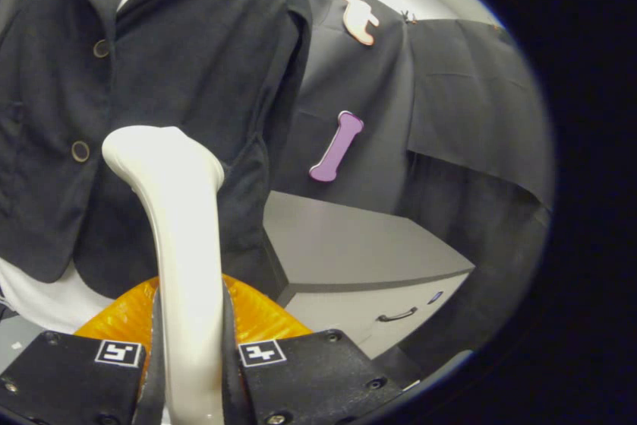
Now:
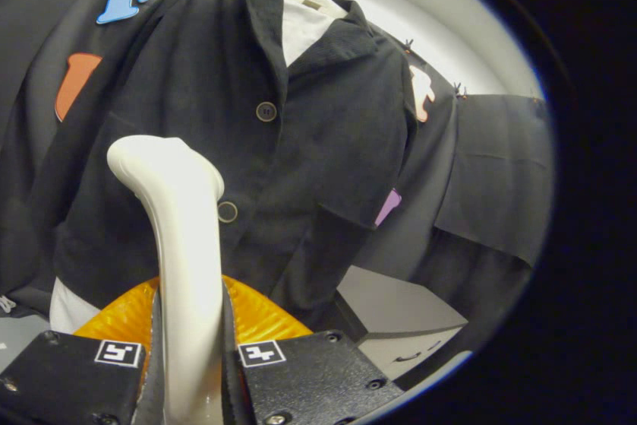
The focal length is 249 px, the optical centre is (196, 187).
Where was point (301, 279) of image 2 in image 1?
hidden
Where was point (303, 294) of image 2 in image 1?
hidden
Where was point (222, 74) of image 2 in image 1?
[63, 34]
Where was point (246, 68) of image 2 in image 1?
[79, 22]
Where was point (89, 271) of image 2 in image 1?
[7, 232]
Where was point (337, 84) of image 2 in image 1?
[182, 5]
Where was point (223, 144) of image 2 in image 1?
[68, 91]
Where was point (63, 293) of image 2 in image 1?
[2, 260]
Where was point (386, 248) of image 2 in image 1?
[358, 177]
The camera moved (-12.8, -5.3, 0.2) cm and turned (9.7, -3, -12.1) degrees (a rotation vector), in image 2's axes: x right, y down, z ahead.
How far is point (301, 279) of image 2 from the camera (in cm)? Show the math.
In image 1: hidden, so can't triangulate
Depth ≈ 24.7 cm
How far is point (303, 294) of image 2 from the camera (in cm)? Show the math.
In image 1: hidden, so can't triangulate
Depth ≈ 24.6 cm
